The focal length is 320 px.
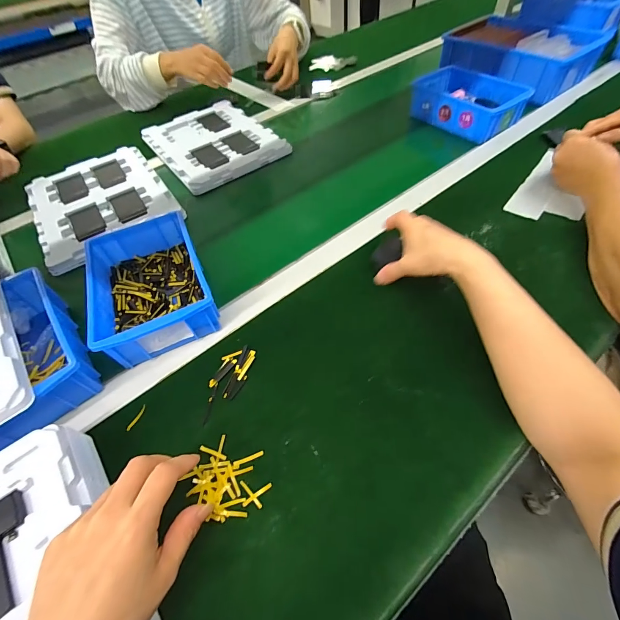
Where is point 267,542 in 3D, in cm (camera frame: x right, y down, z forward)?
(-3.6, 19.7, 27.3)

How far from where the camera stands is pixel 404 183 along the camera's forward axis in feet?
2.288

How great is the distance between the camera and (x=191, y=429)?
13.16 inches

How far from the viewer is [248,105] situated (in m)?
0.835

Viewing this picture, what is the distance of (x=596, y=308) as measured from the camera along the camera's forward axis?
385mm

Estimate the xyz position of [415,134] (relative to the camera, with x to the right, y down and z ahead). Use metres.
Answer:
(0.232, -0.385, 0.705)

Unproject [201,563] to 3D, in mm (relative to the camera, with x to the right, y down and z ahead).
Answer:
(-89, 210, 266)

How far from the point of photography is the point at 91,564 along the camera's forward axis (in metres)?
0.196

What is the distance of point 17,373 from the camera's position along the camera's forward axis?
0.302 metres

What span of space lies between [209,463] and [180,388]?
0.311ft

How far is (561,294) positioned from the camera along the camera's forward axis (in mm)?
398

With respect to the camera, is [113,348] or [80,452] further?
[113,348]

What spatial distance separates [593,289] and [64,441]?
1.965 feet

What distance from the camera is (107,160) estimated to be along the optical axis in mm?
655

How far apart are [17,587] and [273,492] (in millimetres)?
191

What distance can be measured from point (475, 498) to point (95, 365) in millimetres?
428

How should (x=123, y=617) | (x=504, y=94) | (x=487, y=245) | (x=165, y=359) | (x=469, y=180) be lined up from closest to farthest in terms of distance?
(x=123, y=617) → (x=165, y=359) → (x=487, y=245) → (x=469, y=180) → (x=504, y=94)

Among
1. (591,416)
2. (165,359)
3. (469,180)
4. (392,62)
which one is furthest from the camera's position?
(392,62)

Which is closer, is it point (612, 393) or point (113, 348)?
point (612, 393)

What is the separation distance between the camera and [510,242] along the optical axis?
0.465m

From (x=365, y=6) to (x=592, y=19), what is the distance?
3.344 feet

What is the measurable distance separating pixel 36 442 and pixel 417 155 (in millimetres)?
774

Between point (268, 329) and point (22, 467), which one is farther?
point (268, 329)
